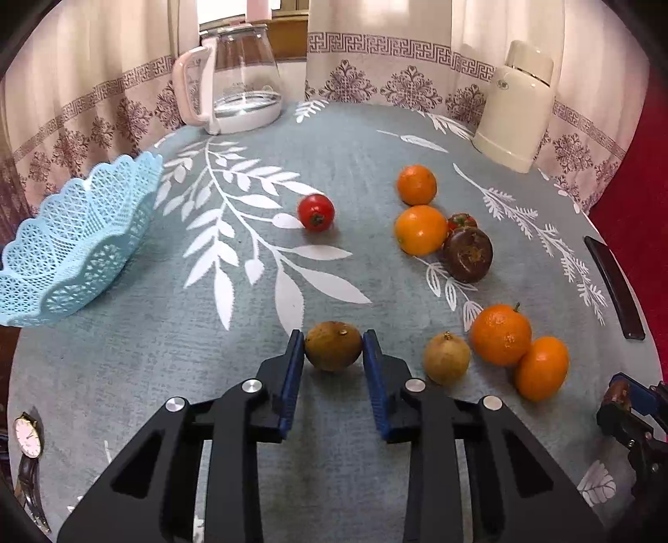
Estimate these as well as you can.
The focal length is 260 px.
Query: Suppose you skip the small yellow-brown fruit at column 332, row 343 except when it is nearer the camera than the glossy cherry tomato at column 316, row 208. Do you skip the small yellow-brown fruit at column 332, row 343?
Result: no
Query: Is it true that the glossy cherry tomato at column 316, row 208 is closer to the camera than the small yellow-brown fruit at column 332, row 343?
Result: no
